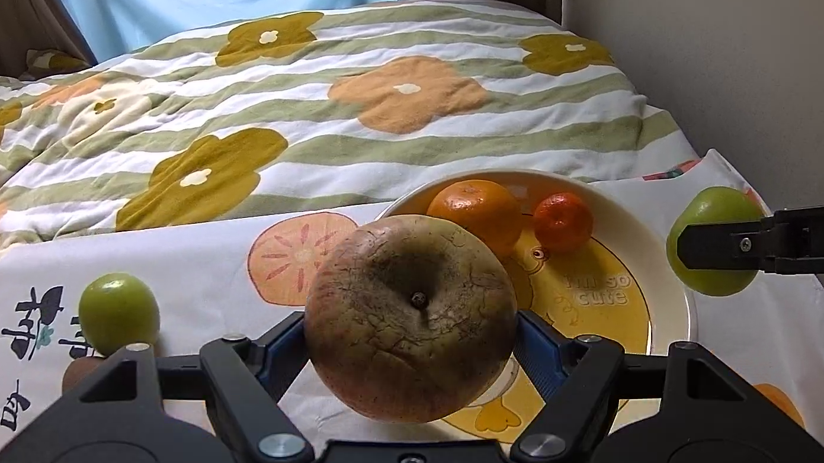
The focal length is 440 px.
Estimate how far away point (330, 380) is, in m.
0.122
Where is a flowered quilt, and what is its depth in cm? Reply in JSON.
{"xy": [306, 111], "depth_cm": 76.7}
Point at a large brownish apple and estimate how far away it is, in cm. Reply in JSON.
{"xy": [412, 303], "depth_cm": 12.5}
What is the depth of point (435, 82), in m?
0.834
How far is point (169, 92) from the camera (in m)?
0.886
